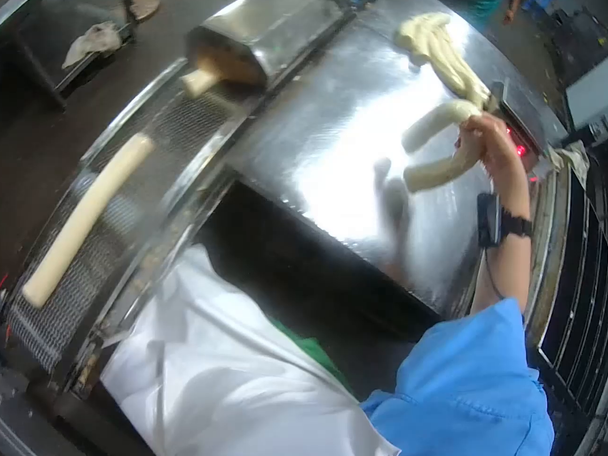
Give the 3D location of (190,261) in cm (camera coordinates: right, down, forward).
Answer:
(-26.0, 7.8, 62.6)

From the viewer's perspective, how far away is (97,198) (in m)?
0.402

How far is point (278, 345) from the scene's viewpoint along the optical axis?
46.5 cm

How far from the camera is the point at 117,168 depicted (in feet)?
1.389

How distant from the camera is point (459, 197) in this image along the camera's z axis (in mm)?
615

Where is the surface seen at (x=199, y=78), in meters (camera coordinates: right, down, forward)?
(-0.192, -0.286, 0.473)

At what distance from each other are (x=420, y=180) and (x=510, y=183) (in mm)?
175

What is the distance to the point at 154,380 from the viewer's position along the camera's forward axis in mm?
477

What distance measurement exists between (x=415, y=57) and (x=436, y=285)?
1.925 feet

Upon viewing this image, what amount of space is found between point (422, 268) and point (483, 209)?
0.765ft

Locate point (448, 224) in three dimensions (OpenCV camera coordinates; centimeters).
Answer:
(32.0, -0.6, 58.0)

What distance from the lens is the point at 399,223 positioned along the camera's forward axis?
1.801ft

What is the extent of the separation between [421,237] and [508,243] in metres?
0.242

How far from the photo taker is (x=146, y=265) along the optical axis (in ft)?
1.929

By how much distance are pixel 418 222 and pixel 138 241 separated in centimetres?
52.5

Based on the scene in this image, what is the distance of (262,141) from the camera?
517mm

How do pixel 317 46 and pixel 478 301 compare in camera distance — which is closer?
pixel 478 301

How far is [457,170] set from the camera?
425 millimetres

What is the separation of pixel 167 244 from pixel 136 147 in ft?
0.760
